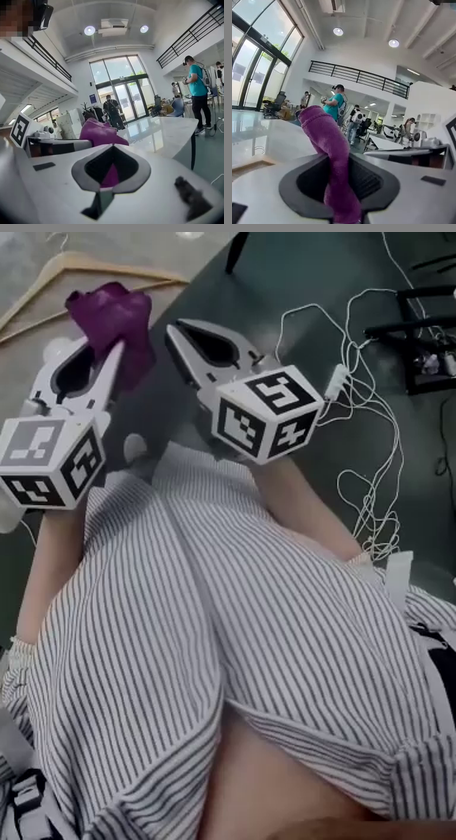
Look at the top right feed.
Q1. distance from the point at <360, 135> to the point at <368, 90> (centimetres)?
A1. 248.2

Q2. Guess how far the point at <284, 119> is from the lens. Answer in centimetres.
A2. 337.4

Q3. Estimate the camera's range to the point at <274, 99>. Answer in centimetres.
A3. 356.2

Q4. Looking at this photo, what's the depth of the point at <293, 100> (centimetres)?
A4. 454.7

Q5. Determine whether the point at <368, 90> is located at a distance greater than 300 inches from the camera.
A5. No.

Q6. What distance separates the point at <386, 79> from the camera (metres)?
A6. 4.863

